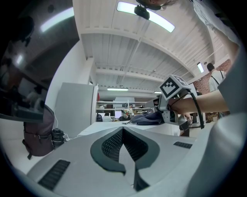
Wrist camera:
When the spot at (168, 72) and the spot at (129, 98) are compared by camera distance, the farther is the spot at (129, 98).
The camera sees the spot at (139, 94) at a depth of 4.43 m.
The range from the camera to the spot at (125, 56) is 1.78 m.
